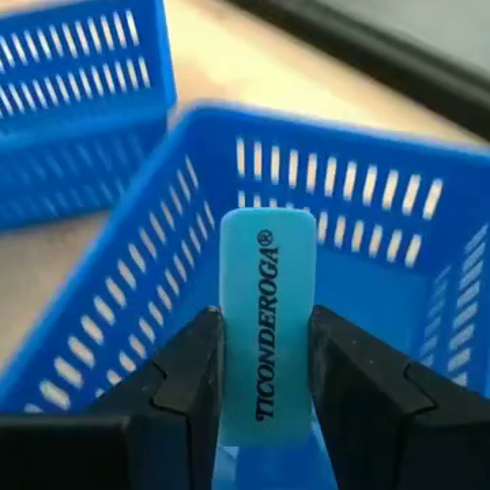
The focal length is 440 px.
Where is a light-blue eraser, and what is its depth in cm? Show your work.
Position in the image: (267, 233)
Edges: (267, 208), (267, 444)
Size in the image = 444 - 208 = 236 px
Real size: about 5.1 cm
Distance from the camera = focal length * real size / size in the image = 440 * 5.1 / 236 = 9.5 cm
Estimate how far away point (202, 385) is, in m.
0.07
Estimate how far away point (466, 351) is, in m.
0.11
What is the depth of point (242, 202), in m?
0.19
